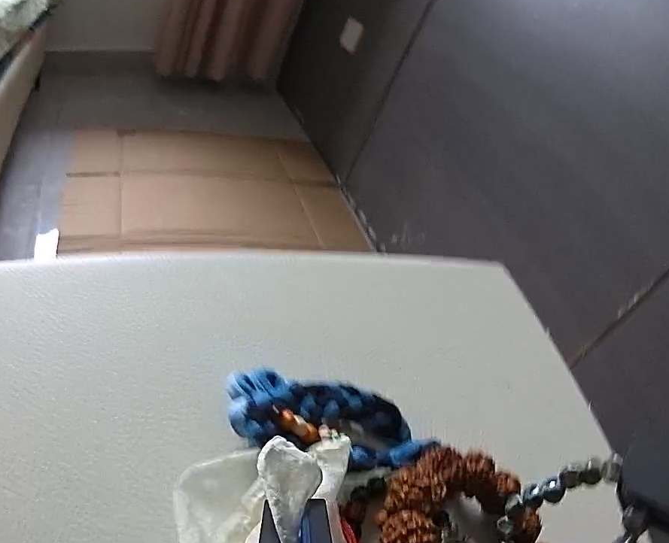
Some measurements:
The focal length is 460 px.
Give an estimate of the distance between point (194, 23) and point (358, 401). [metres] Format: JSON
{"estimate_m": 1.462}
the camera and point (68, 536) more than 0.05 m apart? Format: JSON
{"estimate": true}
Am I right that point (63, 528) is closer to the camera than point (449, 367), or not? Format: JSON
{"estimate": true}
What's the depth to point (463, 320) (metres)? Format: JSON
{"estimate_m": 0.256}
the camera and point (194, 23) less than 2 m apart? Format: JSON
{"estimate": true}
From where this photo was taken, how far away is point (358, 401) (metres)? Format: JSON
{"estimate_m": 0.175}
